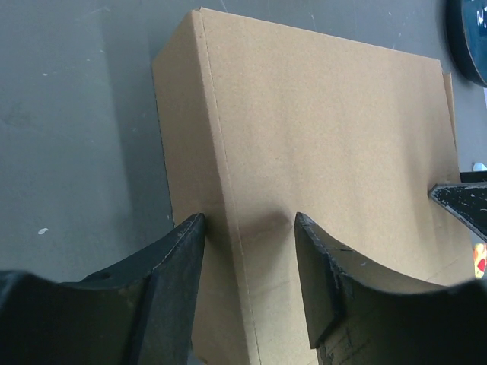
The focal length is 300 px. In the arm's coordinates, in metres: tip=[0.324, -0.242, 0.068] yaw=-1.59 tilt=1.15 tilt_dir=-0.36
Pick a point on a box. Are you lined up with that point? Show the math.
Box: at (286, 121)
Where the gripper would land if lowered vertically: (249, 221)
Error right in the image: about 0.016 m
Error up in the image: about 0.052 m
Image right, in the arm's axes = (cos(yaw), sin(yaw)) = (cos(-1.59), sin(-1.59)) = (-0.019, -1.000)
Image up, in the arm's axes = (-sin(yaw), cos(yaw)) = (1.000, -0.019)
Move = error right * image right + error up * image up = 0.016 * (-0.019, -1.000) + 0.052 * (1.000, -0.019) = (0.052, -0.017) m
New position = tip + move = (0.324, -0.242) + (0.052, -0.017) = (0.376, -0.259) m
Distance to move = sqrt(0.052^2 + (-0.017)^2) = 0.055 m
Lined up (within 0.02 m)? 0.055 >= 0.02, so no
